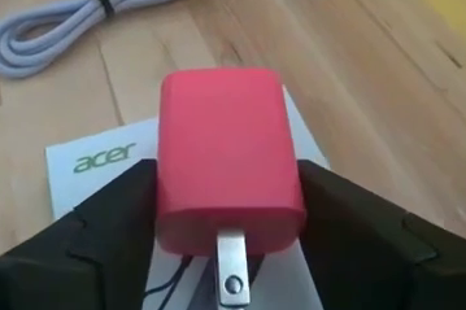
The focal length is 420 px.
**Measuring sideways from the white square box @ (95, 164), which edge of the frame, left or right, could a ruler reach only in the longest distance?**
Right

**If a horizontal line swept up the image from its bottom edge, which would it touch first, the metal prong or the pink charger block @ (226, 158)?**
The metal prong

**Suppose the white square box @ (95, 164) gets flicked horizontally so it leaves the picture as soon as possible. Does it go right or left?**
Left

